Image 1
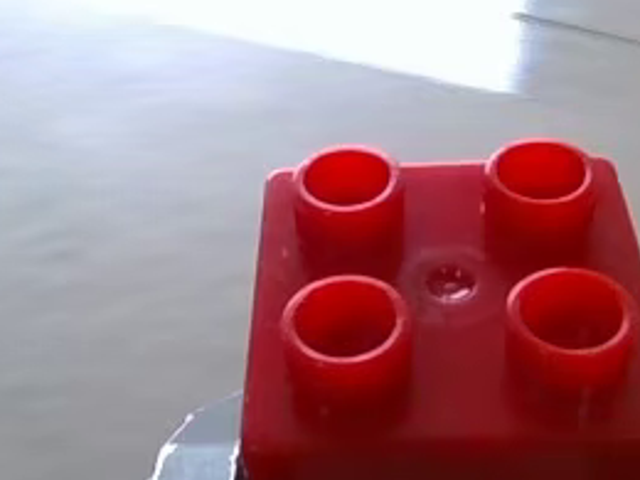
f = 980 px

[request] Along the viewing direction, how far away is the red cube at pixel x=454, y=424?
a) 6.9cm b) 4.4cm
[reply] a
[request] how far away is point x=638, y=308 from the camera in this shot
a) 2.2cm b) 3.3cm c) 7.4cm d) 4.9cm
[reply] c
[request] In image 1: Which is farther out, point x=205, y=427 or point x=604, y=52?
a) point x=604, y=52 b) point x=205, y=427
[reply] a
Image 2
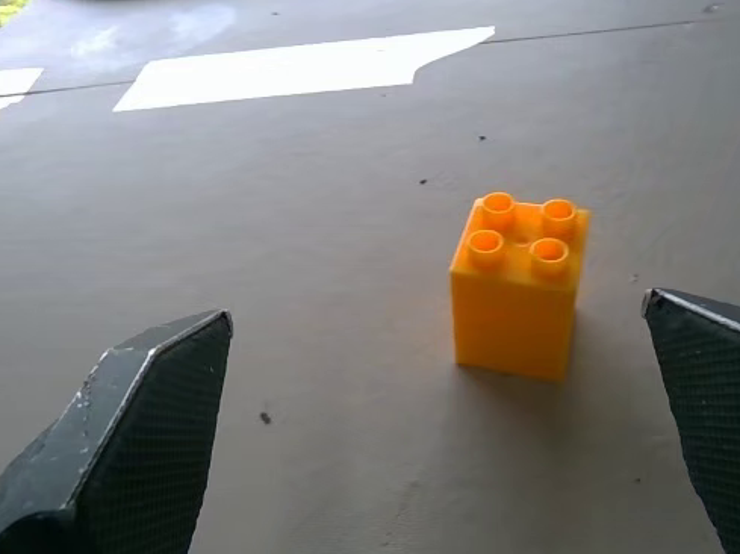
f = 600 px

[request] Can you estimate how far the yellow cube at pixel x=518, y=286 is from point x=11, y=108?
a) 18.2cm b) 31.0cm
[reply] b
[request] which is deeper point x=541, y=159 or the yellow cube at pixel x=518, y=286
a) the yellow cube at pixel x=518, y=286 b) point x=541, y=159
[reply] b
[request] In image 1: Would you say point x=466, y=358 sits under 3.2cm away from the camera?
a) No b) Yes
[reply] a
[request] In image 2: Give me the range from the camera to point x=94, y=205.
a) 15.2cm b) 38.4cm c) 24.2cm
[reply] c
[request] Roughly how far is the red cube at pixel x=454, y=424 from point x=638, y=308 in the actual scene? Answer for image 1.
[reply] 1.8cm
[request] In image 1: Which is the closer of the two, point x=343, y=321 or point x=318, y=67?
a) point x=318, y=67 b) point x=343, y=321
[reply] b
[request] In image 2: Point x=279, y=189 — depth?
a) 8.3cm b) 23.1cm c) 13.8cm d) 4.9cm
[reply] b
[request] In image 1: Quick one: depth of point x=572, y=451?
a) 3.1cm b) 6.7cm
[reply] b
